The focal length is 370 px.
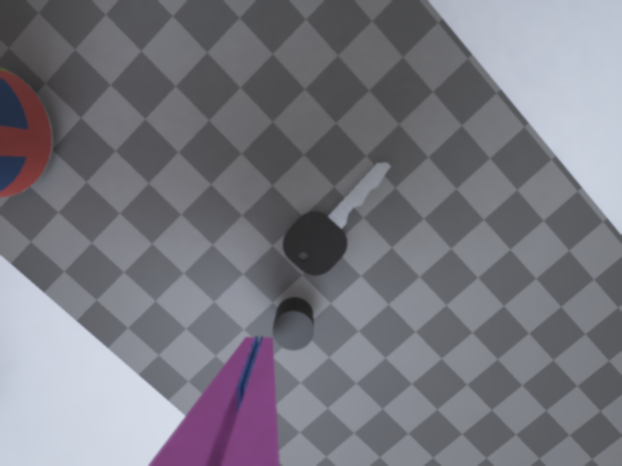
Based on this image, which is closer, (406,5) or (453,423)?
(406,5)

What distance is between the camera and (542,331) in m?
0.17

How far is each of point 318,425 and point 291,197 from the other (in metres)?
0.11

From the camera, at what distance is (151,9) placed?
14.5cm

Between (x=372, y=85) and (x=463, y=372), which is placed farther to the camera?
(x=463, y=372)

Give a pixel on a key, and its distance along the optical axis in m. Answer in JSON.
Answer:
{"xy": [328, 229], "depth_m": 0.158}

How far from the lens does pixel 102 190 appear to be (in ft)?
0.52

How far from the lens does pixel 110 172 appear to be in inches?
6.14

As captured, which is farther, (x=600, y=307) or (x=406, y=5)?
(x=600, y=307)

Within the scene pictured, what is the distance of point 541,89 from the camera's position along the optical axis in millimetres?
153

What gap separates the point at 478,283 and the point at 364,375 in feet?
0.22

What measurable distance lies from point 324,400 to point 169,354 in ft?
0.25

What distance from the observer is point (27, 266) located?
0.534ft

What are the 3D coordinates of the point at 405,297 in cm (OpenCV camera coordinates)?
(4.3, 2.9, 16.7)

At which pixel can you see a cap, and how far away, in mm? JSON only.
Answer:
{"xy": [293, 323], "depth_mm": 150}

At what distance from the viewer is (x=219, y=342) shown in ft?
0.56

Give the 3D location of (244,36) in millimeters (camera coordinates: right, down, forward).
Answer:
(-27, -79, 147)

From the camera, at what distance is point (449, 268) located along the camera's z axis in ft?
0.54

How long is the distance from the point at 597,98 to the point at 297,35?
127mm
